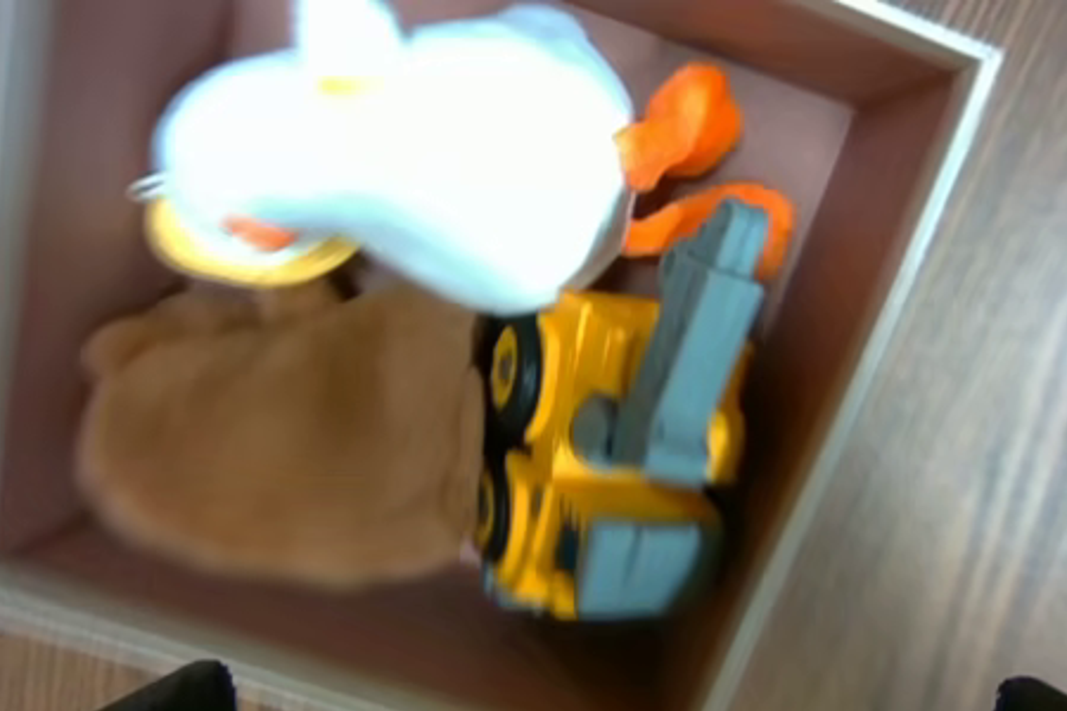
the brown plush grasp width:
9.8 cm
camera depth of the toy truck:
19.8 cm
depth reading for the duck:
17.5 cm
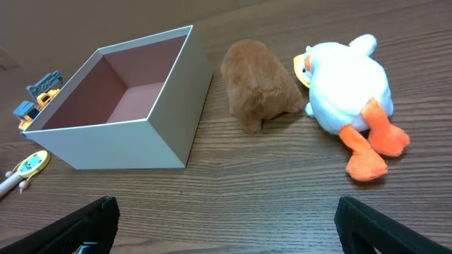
camera depth of the duck:
21.6 cm
depth reading for the brown plush:
24.4 cm
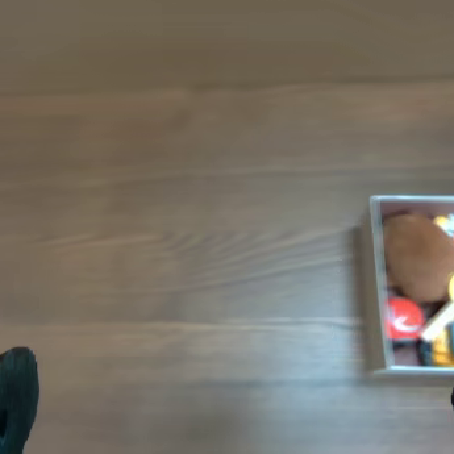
camera depth of the brown plush:
47.7 cm
